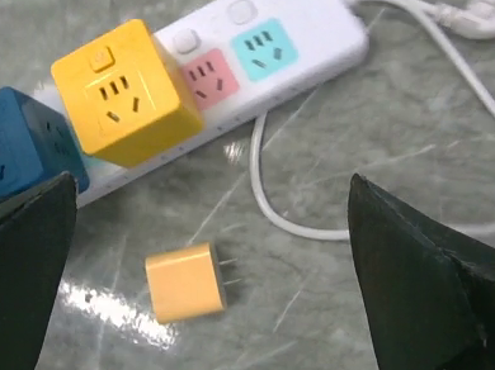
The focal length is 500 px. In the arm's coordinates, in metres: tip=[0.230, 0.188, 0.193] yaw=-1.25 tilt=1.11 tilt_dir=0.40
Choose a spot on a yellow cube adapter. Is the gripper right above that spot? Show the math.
Yellow cube adapter: at (128, 99)
Where the gripper would land: (265, 218)
Offset right in the image ~ -0.063 m
Offset up in the image ~ 0.058 m
Image right, in the arm's axes = (cos(yaw), sin(yaw)) = (cos(-1.25), sin(-1.25)) = (0.315, -0.949)
Image up, in the arm's axes = (-sin(yaw), cos(yaw)) = (0.949, 0.315)
Move = offset right * image right + offset up * image up = -0.063 * (0.315, -0.949) + 0.058 * (0.949, 0.315) = (0.035, 0.078) m
Goal = tip + move = (0.230, 0.188) + (0.035, 0.078) = (0.265, 0.266) m
Distance to move = sqrt(0.035**2 + 0.078**2) = 0.085 m
Lined up (within 0.02 m)? 0.085 >= 0.02, so no
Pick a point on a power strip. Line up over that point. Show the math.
Power strip: at (283, 34)
Where the gripper would land: (265, 218)
Offset right in the image ~ 0.016 m
Offset up in the image ~ 0.113 m
Image right, in the arm's axes = (cos(yaw), sin(yaw)) = (cos(-1.25), sin(-1.25)) = (0.315, -0.949)
Image up, in the arm's axes = (-sin(yaw), cos(yaw)) = (0.949, 0.315)
Move = offset right * image right + offset up * image up = 0.016 * (0.315, -0.949) + 0.113 * (0.949, 0.315) = (0.112, 0.020) m
Goal = tip + move = (0.230, 0.188) + (0.112, 0.020) = (0.342, 0.208) m
Distance to move = sqrt(0.112**2 + 0.020**2) = 0.114 m
Lined up before the move (within 0.02 m)? 0.114 >= 0.02, so no
